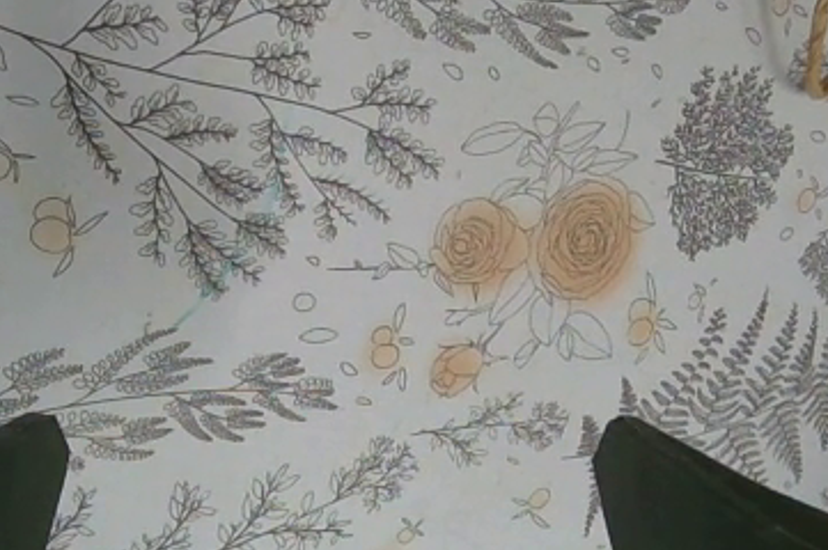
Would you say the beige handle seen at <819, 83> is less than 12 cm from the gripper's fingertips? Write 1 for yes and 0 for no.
0
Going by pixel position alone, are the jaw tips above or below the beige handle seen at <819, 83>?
below
